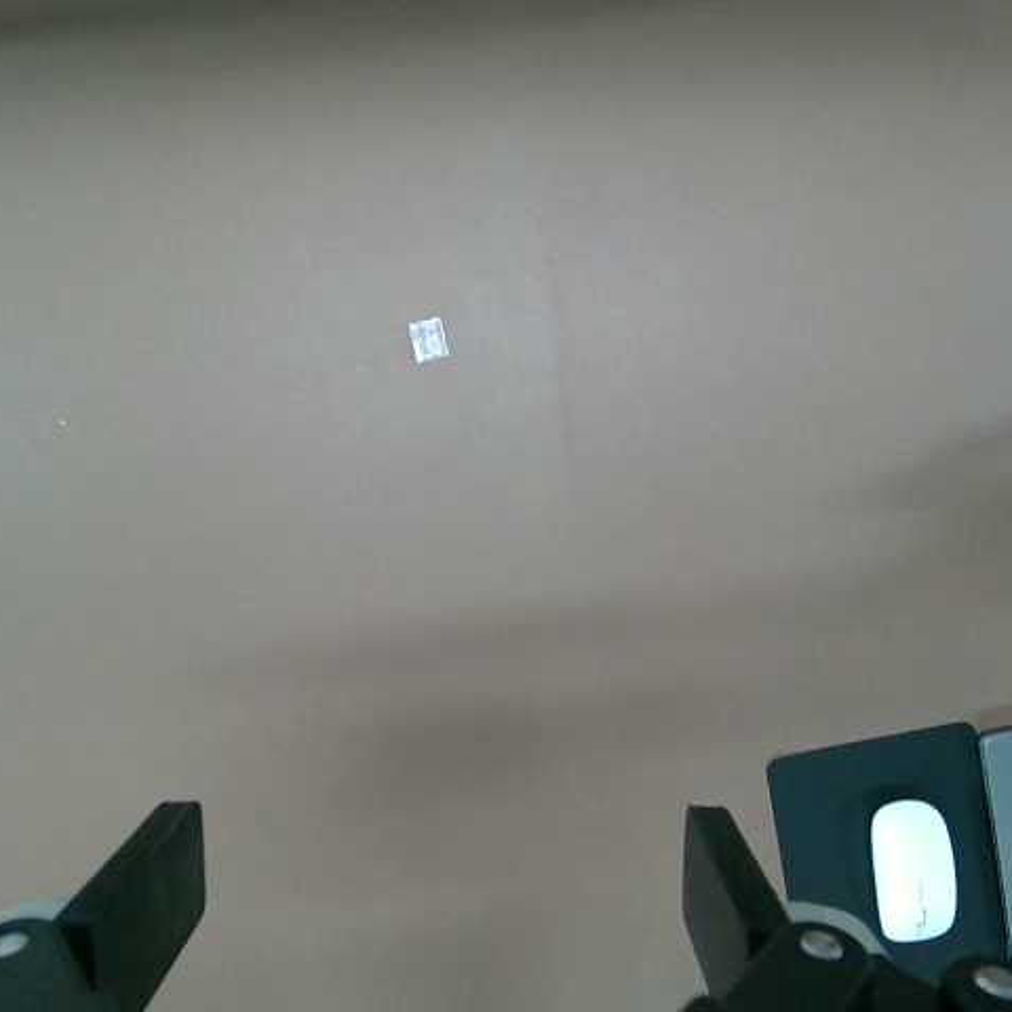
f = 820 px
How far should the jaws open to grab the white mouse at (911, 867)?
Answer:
I'd say 6 cm.
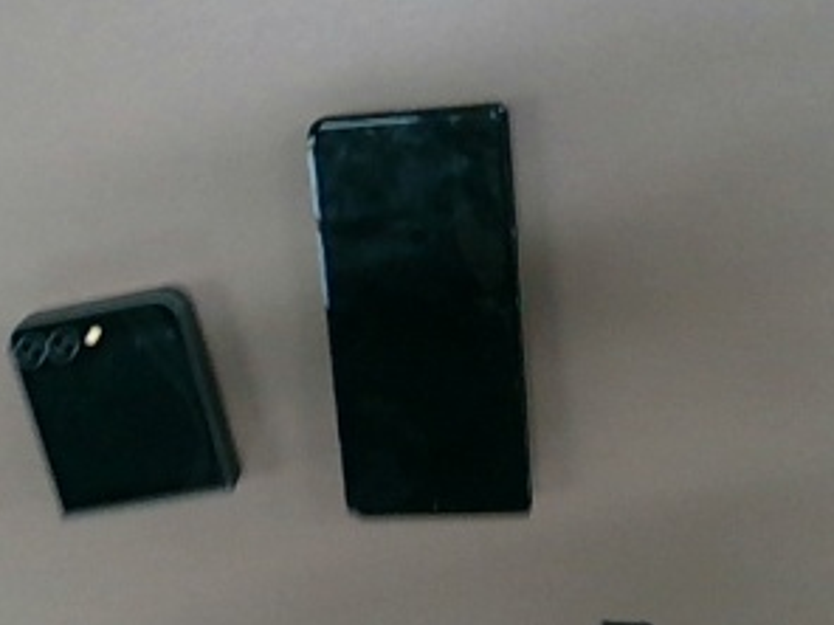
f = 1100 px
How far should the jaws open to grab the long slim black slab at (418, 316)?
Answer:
I'd say 7 cm.
